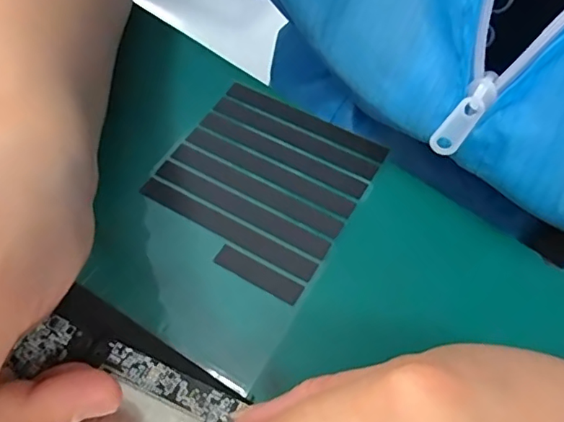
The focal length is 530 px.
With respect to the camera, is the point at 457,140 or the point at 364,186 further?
the point at 364,186

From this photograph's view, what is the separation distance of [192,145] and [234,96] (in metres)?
0.037

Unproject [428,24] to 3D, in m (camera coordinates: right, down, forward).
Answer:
(0.057, -0.073, 0.207)

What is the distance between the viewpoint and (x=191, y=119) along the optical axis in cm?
27.2

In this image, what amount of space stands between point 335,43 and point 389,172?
0.065 m

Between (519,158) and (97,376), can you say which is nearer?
(97,376)

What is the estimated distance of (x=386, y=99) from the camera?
0.231 meters

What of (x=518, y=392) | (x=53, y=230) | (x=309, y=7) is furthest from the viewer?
(x=309, y=7)

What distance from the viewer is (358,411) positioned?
0.126 metres

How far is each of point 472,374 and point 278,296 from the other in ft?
0.345

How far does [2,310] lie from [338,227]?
14.4 cm

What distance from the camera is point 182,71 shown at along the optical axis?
286mm

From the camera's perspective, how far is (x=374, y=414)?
0.402 feet

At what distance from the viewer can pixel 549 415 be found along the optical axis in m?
0.122

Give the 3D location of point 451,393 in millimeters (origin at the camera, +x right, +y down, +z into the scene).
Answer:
(38, 41, 118)

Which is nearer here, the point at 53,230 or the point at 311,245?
the point at 53,230

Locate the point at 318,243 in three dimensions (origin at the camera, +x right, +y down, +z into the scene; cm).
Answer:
(1.6, 1.4, 23.3)

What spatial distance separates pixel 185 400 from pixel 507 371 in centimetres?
10.7

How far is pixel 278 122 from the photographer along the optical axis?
10.71 inches

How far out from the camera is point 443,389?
4.66 inches

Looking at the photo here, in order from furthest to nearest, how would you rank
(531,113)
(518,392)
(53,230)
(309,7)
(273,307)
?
1. (309,7)
2. (273,307)
3. (531,113)
4. (53,230)
5. (518,392)

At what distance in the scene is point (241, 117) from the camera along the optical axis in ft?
0.899

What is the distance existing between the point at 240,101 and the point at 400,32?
95 mm
